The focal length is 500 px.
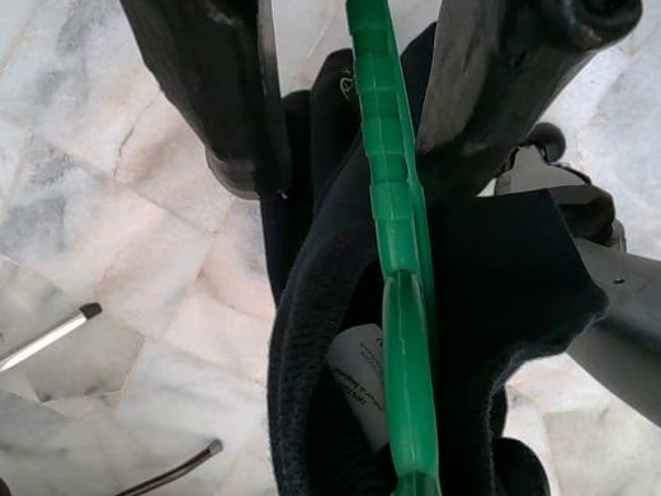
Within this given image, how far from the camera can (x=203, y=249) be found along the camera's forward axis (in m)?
0.883

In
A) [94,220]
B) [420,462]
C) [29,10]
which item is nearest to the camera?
[420,462]

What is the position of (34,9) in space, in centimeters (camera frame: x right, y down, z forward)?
(-45.1, -36.5, 73.5)

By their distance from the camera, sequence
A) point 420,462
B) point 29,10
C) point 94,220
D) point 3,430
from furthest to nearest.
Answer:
point 3,430 > point 94,220 > point 29,10 > point 420,462

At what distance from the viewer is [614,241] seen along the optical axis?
1.294ft

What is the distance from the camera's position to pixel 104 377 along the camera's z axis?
103.2cm

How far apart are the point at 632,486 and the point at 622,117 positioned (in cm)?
72.7

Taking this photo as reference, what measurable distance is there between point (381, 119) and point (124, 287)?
0.946 meters

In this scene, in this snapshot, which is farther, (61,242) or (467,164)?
(61,242)

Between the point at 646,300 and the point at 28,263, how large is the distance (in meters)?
0.994

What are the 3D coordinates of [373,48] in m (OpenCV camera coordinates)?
(0.007, -0.034, 0.086)

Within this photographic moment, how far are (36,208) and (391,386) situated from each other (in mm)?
979

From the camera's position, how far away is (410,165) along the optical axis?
80 mm

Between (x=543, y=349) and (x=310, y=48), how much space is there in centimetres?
71.4

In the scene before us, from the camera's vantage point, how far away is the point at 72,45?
753mm

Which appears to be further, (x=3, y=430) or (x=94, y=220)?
(x=3, y=430)

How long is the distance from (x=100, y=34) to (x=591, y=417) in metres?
1.060

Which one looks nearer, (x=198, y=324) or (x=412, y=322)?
(x=412, y=322)

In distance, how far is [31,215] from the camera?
888mm

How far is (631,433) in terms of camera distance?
949 mm

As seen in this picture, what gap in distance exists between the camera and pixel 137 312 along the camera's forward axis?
957 millimetres

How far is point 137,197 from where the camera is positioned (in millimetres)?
853

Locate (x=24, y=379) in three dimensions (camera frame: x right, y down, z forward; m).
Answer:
(-0.659, 0.285, 1.054)
